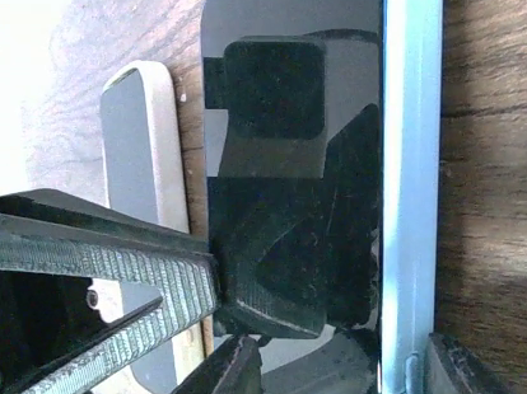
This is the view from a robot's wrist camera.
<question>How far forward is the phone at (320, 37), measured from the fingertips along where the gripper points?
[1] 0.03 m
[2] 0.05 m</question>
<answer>1</answer>
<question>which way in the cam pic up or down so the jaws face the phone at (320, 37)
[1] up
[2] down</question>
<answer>1</answer>
